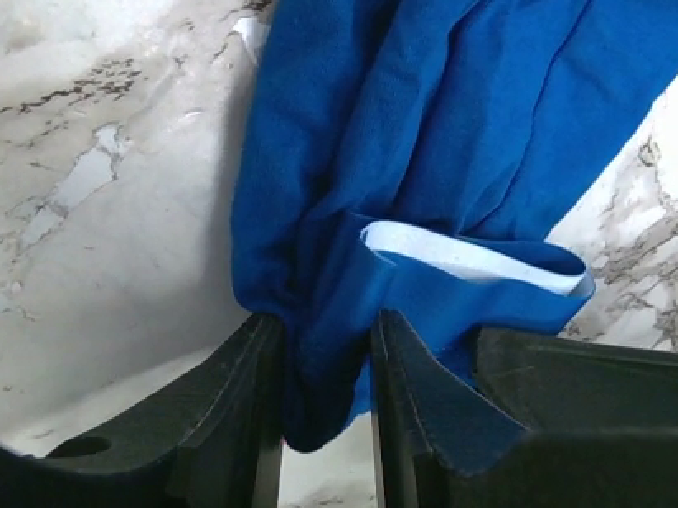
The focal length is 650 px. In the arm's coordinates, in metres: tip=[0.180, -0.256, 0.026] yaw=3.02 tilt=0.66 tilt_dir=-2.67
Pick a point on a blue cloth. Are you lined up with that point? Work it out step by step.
Blue cloth: at (482, 27)
Where the gripper would land if it went straight down: (329, 324)
Error right in the image ≈ 0.039 m
Error up in the image ≈ 0.062 m
Image right, in the arm's axes = (cos(yaw), sin(yaw)) = (cos(3.02), sin(3.02)) = (-0.993, 0.121)
Image up, in the arm's axes = (-sin(yaw), cos(yaw)) = (-0.121, -0.993)
Move = error right × image right + error up × image up = 0.039 × (-0.993, 0.121) + 0.062 × (-0.121, -0.993) = (-0.046, -0.057) m
Target = tip + move = (0.180, -0.256) + (-0.046, -0.057) = (0.134, -0.313) m
Length of the move = √((-0.046)² + (-0.057)²) = 0.073 m
Lined up (within 0.02 m)? 0.073 ≥ 0.02, so no
